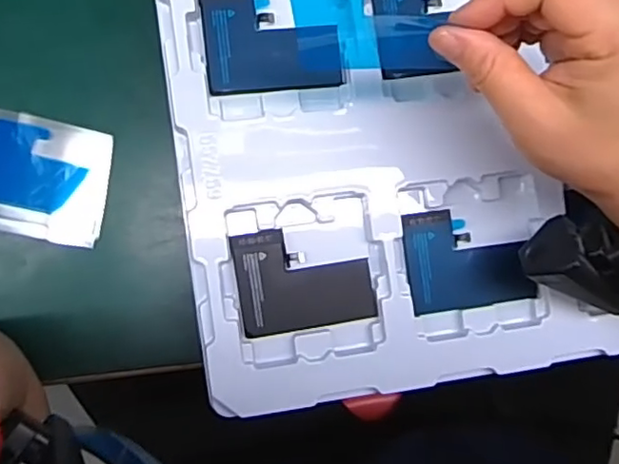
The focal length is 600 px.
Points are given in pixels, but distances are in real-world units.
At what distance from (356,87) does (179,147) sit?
10.6cm

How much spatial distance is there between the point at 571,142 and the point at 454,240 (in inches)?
4.44

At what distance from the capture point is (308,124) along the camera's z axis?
0.340 m

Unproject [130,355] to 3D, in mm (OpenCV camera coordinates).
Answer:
(-123, 85, 416)

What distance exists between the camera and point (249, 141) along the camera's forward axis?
0.335 meters

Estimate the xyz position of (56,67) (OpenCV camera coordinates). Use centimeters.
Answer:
(-17.4, -11.4, 41.4)

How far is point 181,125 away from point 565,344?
10.02 inches

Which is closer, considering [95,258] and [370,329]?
[370,329]

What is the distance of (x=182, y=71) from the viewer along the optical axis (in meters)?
0.332

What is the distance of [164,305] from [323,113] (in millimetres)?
181

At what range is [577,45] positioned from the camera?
23.4 cm

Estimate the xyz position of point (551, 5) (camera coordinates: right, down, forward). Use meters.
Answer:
(0.092, -0.087, 0.229)

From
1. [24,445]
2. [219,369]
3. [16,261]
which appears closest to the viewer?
[24,445]

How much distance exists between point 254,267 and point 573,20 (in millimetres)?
199

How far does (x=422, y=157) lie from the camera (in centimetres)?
34.7

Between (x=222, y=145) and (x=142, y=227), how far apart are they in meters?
0.116

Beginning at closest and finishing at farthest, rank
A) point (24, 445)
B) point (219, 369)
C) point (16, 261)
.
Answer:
point (24, 445) < point (219, 369) < point (16, 261)

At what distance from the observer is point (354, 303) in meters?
0.347

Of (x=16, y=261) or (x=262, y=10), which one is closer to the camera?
(x=262, y=10)

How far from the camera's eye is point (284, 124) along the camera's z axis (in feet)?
1.108

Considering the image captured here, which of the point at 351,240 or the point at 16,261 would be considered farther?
the point at 16,261

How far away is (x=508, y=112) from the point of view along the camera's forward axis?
25.8 cm

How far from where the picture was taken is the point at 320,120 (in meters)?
0.341
